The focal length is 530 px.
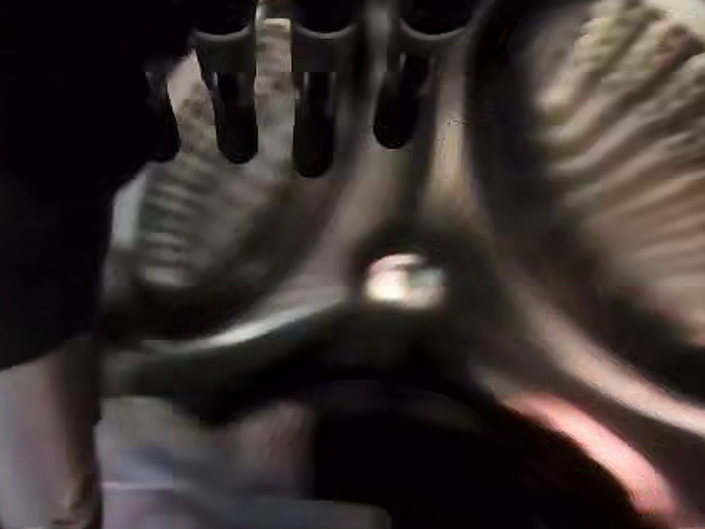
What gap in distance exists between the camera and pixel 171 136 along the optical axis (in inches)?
5.59

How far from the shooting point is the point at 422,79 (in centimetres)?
12.8

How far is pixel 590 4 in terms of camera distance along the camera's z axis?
17.2 cm

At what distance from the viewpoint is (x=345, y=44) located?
118 millimetres

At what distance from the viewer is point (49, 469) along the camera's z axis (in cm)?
6.5

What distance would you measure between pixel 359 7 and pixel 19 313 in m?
0.080

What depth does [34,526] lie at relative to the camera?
6.7 centimetres

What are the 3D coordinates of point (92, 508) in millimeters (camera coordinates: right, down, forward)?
(-40, 38, 75)

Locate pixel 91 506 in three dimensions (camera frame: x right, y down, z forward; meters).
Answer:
(-0.040, 0.037, 0.074)

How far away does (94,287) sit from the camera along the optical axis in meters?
0.061

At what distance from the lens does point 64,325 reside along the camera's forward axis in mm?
59

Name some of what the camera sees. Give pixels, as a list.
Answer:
- ribbed drum (682,193)
